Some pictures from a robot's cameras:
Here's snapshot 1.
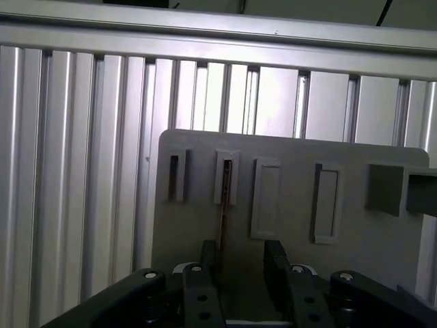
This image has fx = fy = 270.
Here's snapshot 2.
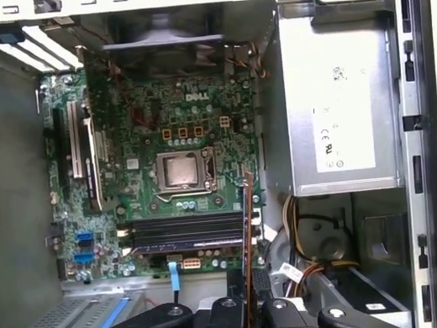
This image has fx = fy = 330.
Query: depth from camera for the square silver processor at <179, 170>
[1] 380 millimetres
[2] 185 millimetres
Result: [1]
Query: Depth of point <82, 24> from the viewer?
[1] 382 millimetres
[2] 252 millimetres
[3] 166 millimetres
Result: [2]
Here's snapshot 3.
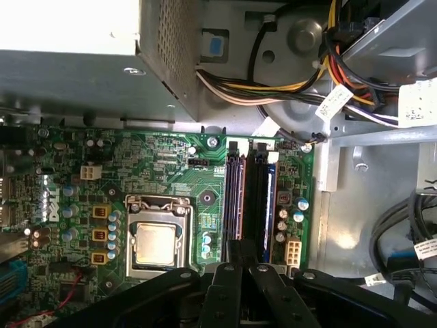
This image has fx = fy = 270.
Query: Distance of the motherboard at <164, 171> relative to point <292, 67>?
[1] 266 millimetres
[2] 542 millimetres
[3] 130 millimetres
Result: [3]
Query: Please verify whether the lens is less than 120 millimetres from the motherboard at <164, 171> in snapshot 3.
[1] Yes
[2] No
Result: [2]
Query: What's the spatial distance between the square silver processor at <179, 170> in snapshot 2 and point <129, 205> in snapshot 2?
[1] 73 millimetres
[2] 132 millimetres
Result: [1]
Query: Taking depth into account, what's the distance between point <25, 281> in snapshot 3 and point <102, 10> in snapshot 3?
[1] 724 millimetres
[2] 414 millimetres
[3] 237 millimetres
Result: [3]
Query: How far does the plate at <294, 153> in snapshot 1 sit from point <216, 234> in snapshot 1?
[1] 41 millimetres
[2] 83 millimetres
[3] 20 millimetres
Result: [2]
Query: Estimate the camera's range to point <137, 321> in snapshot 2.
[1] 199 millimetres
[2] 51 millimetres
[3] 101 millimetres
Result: [3]
